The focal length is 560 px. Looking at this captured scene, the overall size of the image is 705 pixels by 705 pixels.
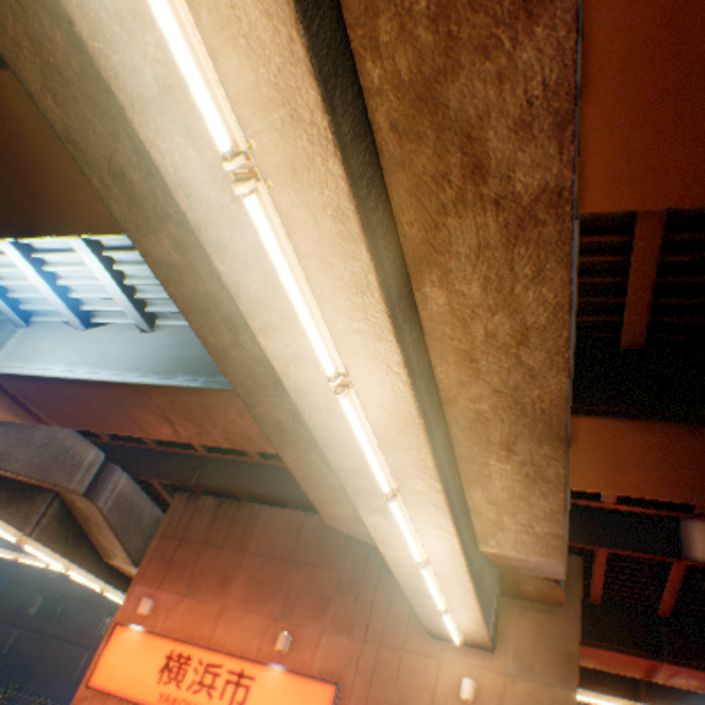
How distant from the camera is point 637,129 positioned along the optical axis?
4.54 m

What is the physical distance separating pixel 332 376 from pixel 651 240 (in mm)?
4173

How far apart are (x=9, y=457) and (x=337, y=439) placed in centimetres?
1236

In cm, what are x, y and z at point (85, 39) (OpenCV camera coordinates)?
(-169, -198, 365)

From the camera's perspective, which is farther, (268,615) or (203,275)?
(268,615)

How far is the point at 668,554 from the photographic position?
1321 cm

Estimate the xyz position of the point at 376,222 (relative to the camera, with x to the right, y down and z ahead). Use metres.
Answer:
(0.19, -1.01, 4.46)

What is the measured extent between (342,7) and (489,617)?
38.1 ft

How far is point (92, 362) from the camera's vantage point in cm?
1125

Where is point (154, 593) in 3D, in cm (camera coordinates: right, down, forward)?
(-567, 692, 1607)

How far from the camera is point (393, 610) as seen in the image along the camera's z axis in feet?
45.9

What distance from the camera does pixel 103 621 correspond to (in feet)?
141

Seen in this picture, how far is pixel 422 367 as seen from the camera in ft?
19.4

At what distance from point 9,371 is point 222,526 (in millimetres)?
7762

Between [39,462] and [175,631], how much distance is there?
6090 millimetres

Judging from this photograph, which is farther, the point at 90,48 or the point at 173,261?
the point at 173,261

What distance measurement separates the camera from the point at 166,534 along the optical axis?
680 inches

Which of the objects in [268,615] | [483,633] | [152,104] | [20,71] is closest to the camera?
[152,104]

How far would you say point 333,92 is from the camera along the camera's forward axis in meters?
3.65

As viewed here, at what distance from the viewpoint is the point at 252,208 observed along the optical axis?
13.7 ft

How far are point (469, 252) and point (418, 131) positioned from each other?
1.18 metres

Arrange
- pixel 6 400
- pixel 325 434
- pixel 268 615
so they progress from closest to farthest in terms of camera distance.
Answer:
pixel 325 434 → pixel 6 400 → pixel 268 615

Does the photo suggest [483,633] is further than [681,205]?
Yes
